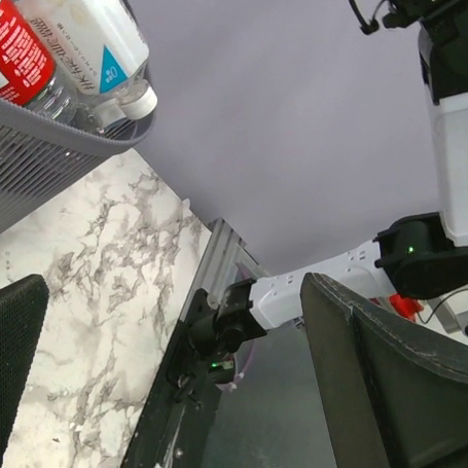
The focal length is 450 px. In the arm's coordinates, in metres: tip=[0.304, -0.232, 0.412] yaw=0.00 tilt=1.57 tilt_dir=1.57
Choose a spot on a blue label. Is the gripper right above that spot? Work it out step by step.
Blue label: at (112, 76)
Going straight down, the gripper lands: left of the image
Error right in the image ~ -0.001 m
Error up in the image ~ 0.201 m
Image right, in the arm's axes = (cos(yaw), sin(yaw)) = (cos(0.00), sin(0.00)) = (1.000, 0.000)
Image up, in the arm's axes = (-sin(yaw), cos(yaw)) = (0.000, 1.000)
Move = error right * image right + error up * image up = -0.001 * (1.000, 0.000) + 0.201 * (0.000, 1.000) = (-0.001, 0.201) m
Goal = tip + move = (0.304, -0.232) + (-0.001, 0.201) = (0.303, -0.031) m
Length of the move = sqrt((-0.001)**2 + 0.201**2) = 0.201 m
Lined up (within 0.02 m)? 0.201 >= 0.02, so no
